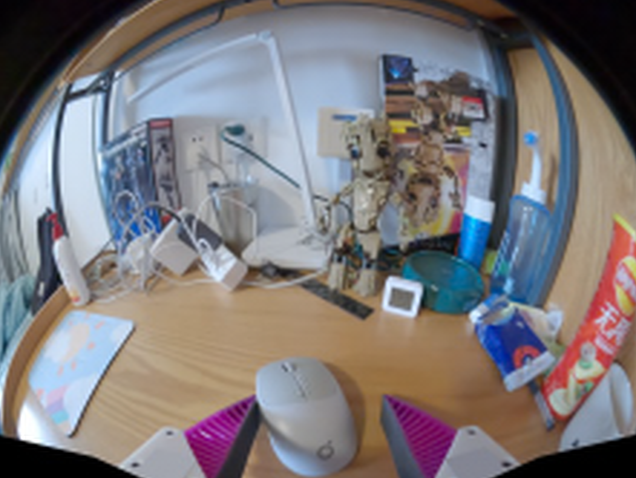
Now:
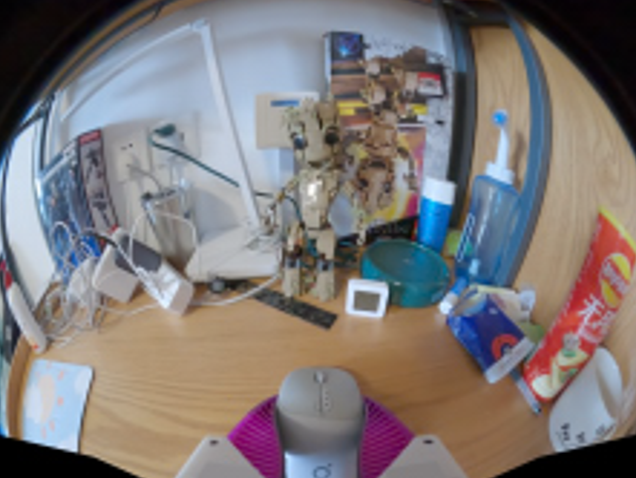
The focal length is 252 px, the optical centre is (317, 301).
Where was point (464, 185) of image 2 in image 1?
[505, 208]
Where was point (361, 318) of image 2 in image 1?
[395, 314]
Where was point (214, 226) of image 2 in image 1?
[274, 222]
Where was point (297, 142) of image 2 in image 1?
[353, 153]
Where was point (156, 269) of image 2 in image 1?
[216, 247]
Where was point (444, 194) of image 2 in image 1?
[484, 212]
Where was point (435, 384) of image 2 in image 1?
[455, 382]
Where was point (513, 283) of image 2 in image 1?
[544, 304]
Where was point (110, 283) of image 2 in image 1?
[168, 254]
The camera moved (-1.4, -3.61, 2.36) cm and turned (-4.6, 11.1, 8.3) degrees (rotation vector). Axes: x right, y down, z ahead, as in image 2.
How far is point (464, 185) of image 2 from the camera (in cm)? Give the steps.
Match in image 1: (505, 208)
Lens distortion: too large to triangulate
Depth by eye ≈ 34.7 cm
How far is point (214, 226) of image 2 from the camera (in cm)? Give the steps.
Match in image 1: (274, 222)
Lens distortion: too large to triangulate
Depth by eye ≈ 40.7 cm
